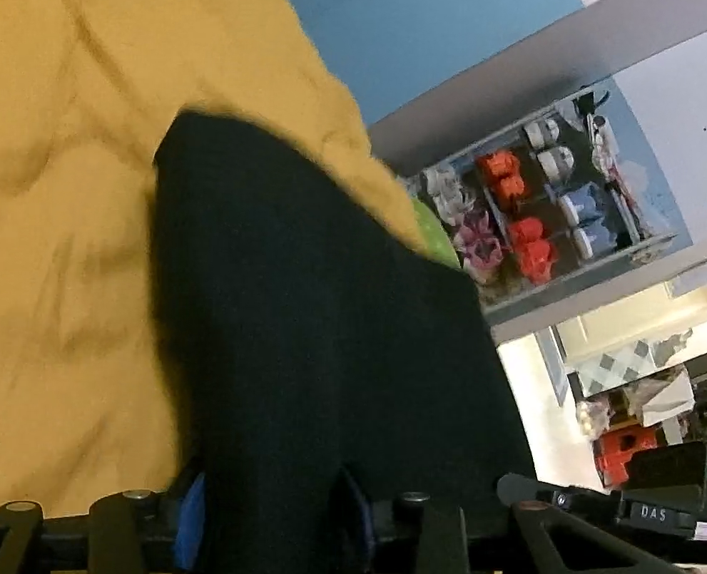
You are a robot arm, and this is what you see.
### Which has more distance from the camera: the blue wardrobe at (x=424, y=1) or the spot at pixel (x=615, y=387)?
the spot at pixel (x=615, y=387)

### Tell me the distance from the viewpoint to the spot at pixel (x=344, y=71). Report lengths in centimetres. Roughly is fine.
approximately 146 centimetres

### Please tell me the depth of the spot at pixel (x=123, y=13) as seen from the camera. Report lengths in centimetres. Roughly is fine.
approximately 23 centimetres

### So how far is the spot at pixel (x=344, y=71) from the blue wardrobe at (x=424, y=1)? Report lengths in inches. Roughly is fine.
approximately 12 inches

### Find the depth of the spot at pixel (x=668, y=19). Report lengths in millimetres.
approximately 1234 millimetres

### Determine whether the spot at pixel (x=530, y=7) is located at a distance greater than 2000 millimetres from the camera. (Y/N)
N

